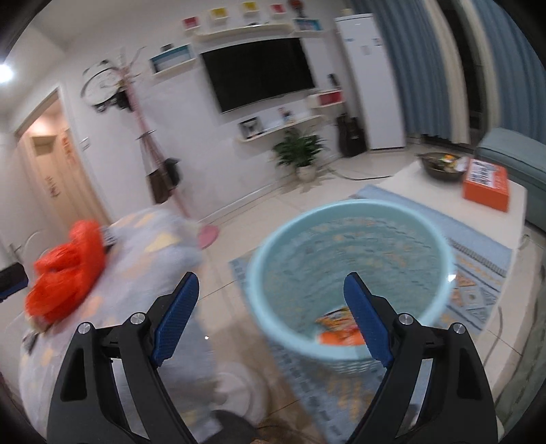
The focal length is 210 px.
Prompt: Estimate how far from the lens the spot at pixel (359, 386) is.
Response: The camera is 11.0 in from the spot at pixel (359, 386).

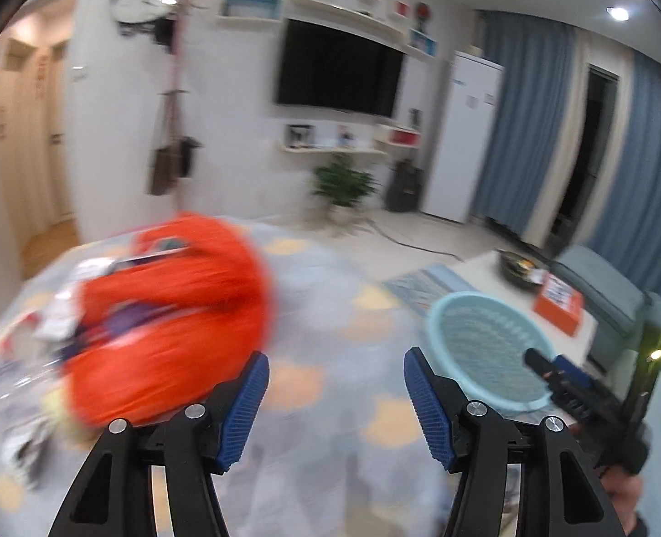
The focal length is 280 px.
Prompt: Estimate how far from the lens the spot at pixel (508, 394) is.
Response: The camera is 15.9 in from the spot at pixel (508, 394).

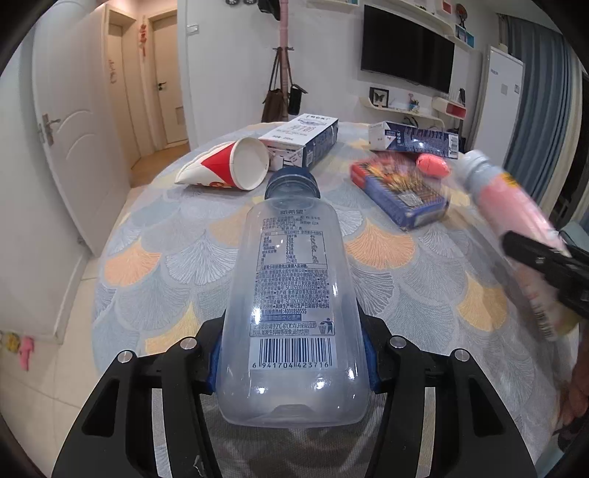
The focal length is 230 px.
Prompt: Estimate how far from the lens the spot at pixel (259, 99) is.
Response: The camera is 56.1 in from the spot at pixel (259, 99).

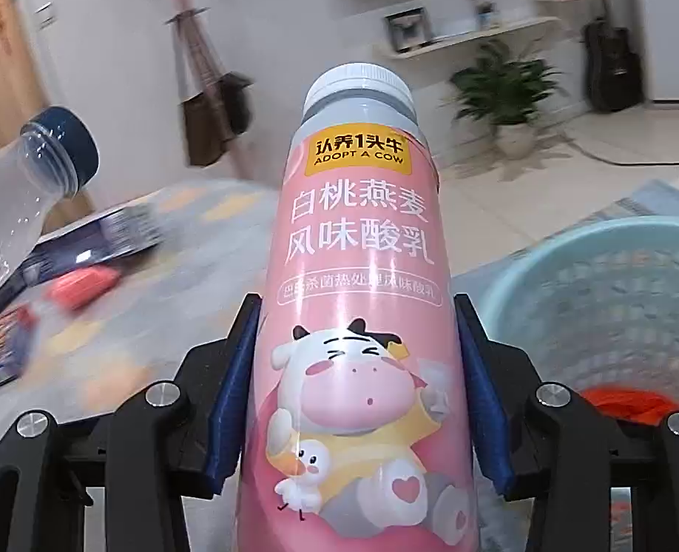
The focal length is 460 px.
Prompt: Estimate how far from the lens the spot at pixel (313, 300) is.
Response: The camera is 3.7 in from the spot at pixel (313, 300).

